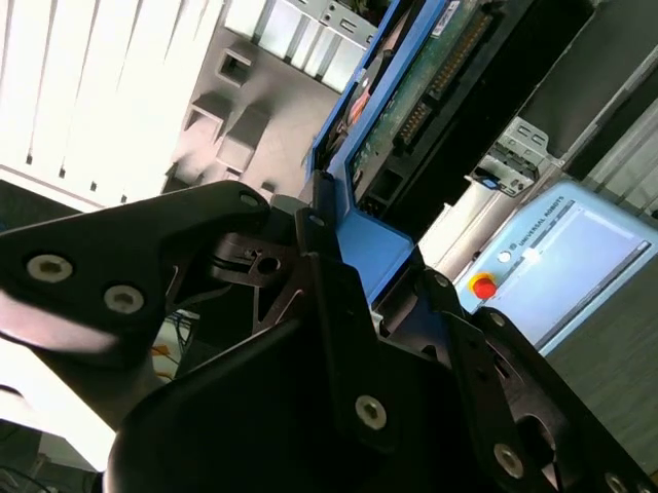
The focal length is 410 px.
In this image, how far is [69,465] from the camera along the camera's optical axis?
6.516 feet

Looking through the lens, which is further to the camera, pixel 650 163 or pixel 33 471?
pixel 33 471

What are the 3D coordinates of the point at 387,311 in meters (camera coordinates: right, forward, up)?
(0.019, 0.134, -0.022)

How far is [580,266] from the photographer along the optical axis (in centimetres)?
57.0

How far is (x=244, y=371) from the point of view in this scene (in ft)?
0.23

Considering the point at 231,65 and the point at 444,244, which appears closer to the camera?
the point at 231,65

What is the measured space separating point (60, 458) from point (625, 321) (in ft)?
8.92

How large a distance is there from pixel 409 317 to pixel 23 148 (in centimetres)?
57.3

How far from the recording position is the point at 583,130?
0.34 m

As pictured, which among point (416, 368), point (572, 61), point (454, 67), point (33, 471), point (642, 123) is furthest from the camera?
point (33, 471)

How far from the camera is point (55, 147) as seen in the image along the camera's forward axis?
50.3 centimetres

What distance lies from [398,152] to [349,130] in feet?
0.24

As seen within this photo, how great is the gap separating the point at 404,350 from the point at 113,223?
68 mm

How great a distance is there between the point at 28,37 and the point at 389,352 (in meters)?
0.55

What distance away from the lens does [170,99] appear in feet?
1.56

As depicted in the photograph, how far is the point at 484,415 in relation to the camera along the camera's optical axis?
0.08 m

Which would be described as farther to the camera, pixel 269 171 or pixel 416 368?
pixel 269 171

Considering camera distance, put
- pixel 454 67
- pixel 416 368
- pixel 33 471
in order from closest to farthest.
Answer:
pixel 416 368 → pixel 454 67 → pixel 33 471

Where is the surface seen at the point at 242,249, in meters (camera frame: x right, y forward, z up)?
(-0.022, 0.105, -0.001)

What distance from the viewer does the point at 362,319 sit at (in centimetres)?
8.6

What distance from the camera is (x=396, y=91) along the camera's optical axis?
0.15 m

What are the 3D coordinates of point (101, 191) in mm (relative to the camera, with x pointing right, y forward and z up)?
(-300, 534, 70)

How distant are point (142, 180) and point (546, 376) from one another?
53.0 centimetres
